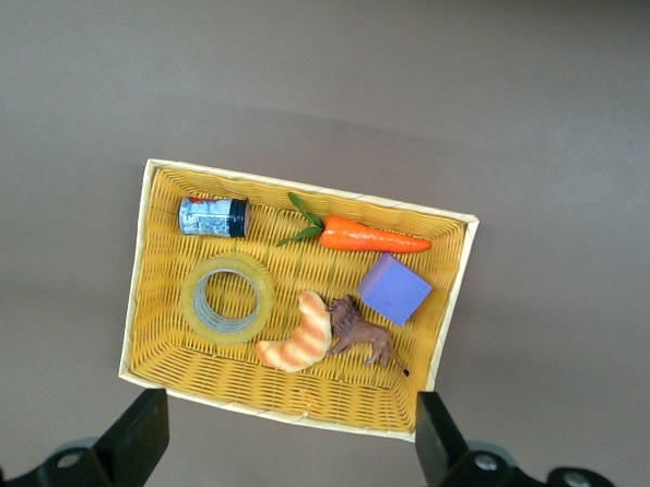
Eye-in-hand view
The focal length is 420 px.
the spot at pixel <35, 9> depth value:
52.1 cm
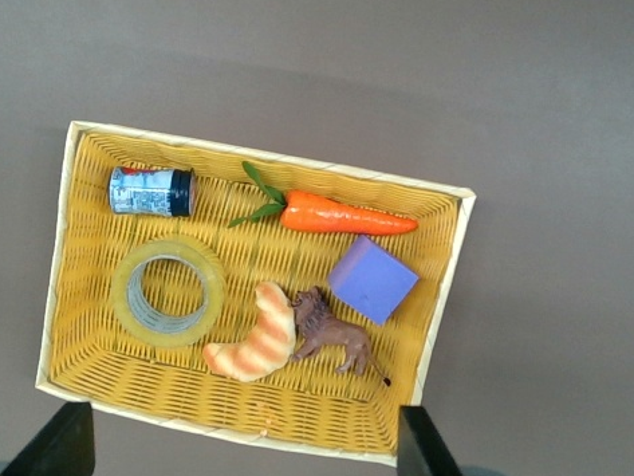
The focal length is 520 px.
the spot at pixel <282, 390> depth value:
57.5 cm
